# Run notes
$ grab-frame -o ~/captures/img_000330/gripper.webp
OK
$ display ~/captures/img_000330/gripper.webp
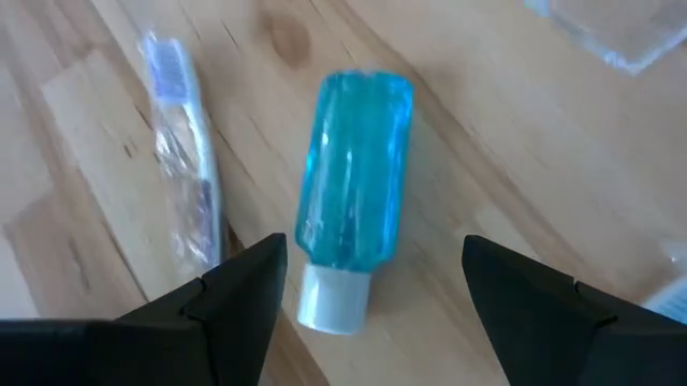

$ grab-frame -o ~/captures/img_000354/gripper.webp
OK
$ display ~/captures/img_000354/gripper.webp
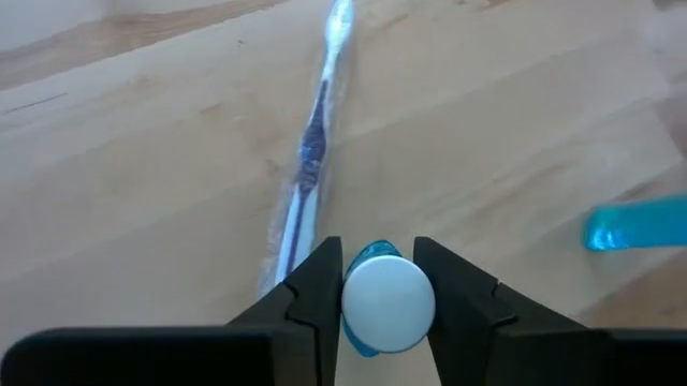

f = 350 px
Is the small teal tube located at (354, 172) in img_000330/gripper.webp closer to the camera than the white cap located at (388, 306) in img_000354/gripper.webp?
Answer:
no
